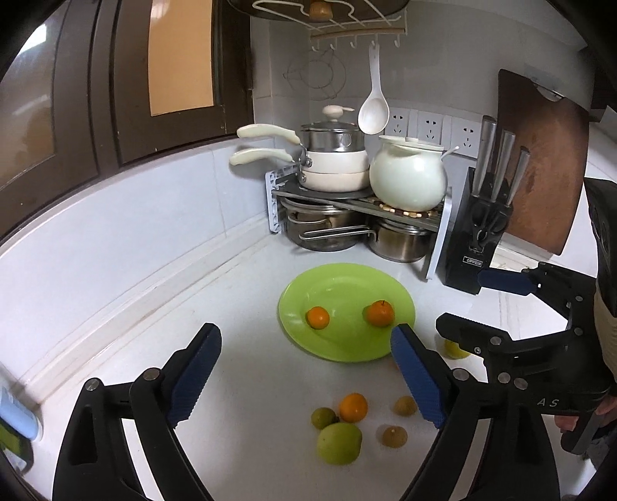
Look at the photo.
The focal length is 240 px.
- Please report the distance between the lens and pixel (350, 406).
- It's 227 millimeters away.
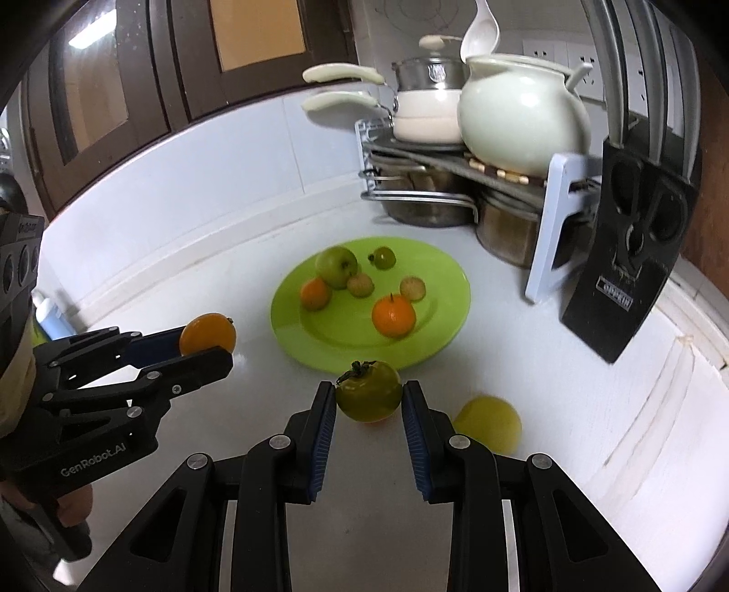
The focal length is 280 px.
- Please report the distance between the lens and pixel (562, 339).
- It's 243 millimeters away.
